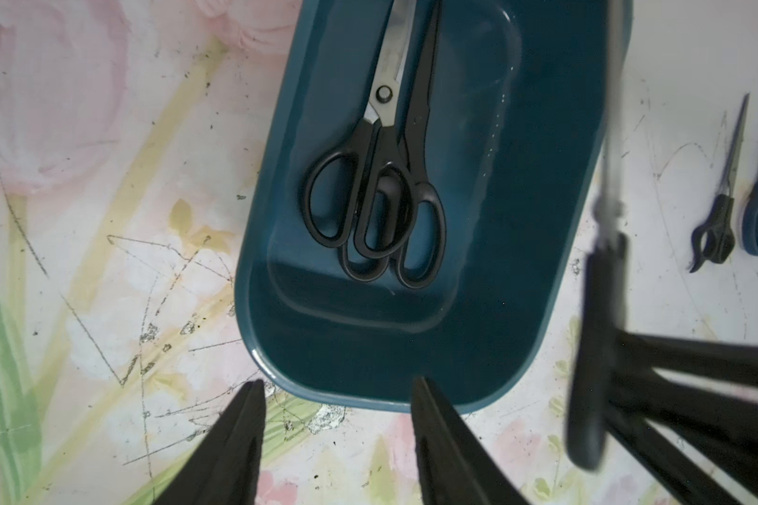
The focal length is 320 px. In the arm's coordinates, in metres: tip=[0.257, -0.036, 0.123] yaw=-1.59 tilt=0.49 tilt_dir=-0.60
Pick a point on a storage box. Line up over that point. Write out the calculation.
Storage box: pixel (529, 237)
Going straight down, the gripper lands at: (290, 293)
Gap right in the image ~ 0.141 m
Gap up in the image ~ 0.034 m
Image right, in the arm's axes = (cos(yaw), sin(yaw)) = (cos(-1.59), sin(-1.59)) = (-0.019, -1.000)
Image up, in the arm's axes = (-sin(yaw), cos(yaw)) = (1.000, -0.019)
Move = gap right * image right + gap up * image up = 0.141 * (-0.019, -1.000) + 0.034 * (1.000, -0.019) = (0.031, -0.142) m
Target = tip + move = (0.257, -0.036) + (0.031, -0.142) = (0.288, -0.178) m
Length of the move = sqrt(0.031**2 + (-0.142)**2) = 0.145 m
Lined up before the move (within 0.02 m)? 0.145 >= 0.02, so no
